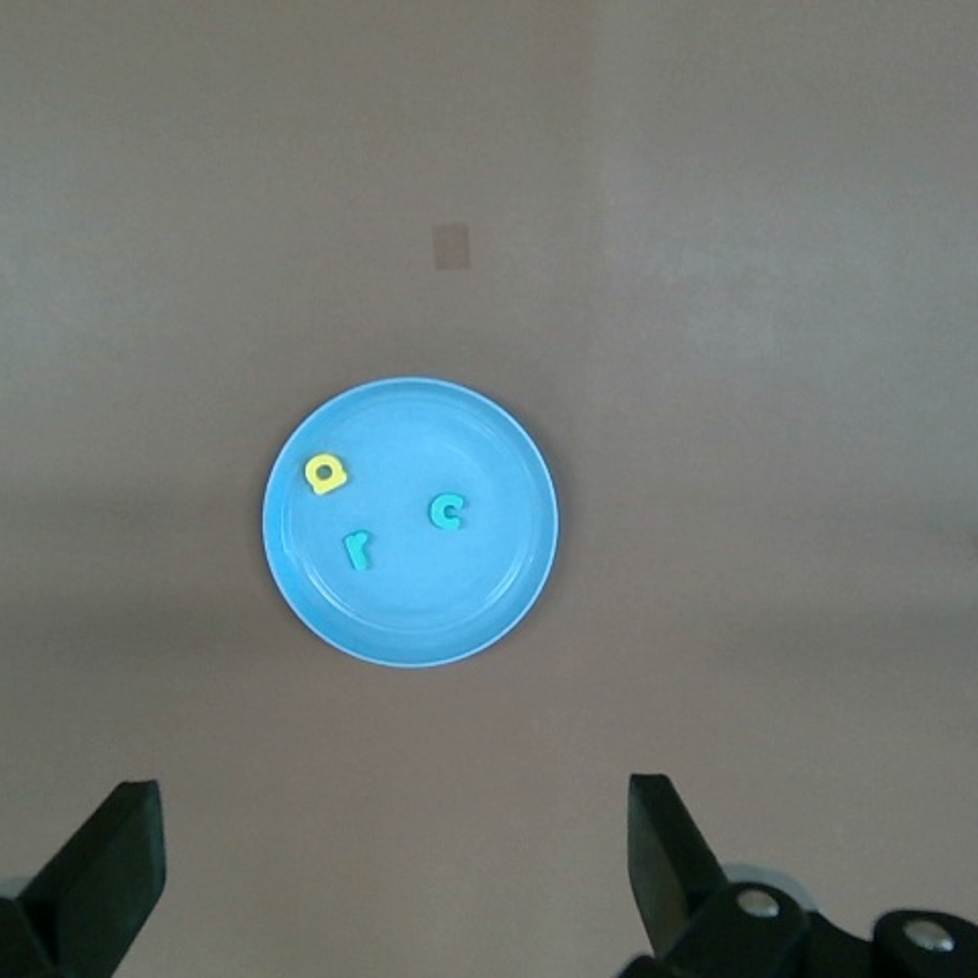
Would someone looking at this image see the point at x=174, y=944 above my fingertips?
No.
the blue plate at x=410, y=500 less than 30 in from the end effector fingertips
Yes.
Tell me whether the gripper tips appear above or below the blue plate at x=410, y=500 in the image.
Below.
